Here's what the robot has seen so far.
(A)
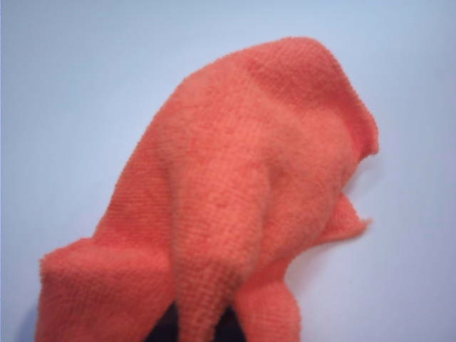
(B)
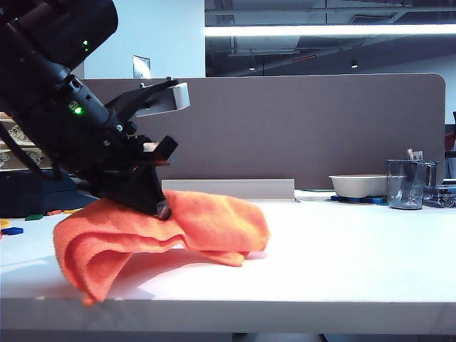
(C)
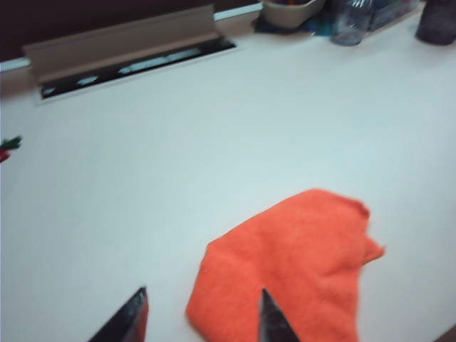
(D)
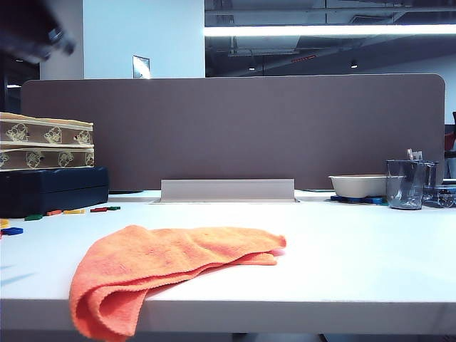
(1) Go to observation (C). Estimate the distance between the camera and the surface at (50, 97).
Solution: 53.3 centimetres
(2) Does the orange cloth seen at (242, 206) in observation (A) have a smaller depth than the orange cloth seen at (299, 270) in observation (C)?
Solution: yes
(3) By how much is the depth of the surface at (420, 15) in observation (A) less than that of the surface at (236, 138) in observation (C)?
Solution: 24.6 centimetres
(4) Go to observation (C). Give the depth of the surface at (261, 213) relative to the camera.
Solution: 34.4 centimetres
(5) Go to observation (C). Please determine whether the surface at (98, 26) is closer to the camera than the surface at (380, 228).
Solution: no
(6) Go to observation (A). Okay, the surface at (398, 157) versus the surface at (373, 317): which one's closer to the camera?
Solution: the surface at (373, 317)
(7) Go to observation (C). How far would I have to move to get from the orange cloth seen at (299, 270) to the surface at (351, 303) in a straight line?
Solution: 5.1 centimetres
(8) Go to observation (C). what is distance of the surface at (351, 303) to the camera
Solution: 28.2 centimetres
